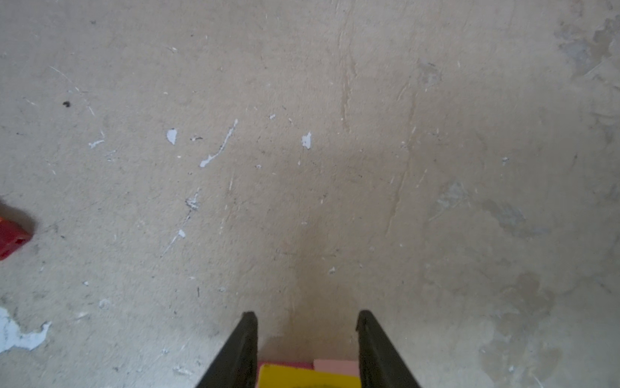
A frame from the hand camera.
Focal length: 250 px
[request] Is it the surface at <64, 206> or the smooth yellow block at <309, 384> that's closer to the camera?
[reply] the smooth yellow block at <309, 384>
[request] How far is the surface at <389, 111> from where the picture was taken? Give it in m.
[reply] about 0.148 metres
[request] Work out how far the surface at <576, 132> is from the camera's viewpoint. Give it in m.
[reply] about 0.162 metres
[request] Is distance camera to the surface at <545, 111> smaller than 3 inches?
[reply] no
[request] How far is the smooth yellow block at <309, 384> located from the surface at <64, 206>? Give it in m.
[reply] about 0.136 metres
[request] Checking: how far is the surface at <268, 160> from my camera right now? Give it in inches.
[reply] about 5.4 inches
